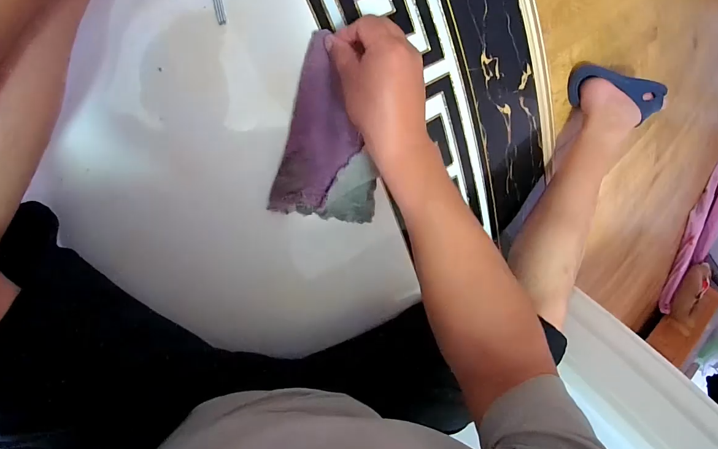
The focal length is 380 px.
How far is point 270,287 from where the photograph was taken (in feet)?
1.403

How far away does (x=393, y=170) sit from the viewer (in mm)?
298

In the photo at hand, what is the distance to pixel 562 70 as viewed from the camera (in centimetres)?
50.7

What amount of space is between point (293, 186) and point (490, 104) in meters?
0.278

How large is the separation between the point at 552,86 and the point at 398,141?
384 mm

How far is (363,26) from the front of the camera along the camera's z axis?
0.941ft

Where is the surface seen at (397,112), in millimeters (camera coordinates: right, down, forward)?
(31, -87, 285)

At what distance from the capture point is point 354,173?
0.398 m

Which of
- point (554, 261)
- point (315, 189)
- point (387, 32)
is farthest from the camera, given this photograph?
point (554, 261)

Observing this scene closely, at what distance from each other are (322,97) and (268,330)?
277 mm

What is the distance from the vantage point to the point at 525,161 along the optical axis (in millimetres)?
539

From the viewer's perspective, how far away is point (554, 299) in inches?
19.26

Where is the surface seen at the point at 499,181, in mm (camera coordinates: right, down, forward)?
(210, -60, 532)

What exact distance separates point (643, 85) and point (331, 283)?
2.090ft

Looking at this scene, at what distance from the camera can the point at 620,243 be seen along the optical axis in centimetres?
98.0

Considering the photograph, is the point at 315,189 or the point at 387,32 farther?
the point at 315,189

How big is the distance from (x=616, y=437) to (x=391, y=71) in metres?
0.641

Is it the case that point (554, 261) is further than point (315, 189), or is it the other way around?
point (554, 261)

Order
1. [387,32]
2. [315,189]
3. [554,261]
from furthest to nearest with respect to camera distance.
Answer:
1. [554,261]
2. [315,189]
3. [387,32]

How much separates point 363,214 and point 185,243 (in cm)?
20.3

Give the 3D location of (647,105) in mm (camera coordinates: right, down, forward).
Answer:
(525, -199, 506)

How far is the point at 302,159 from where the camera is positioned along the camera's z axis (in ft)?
1.210
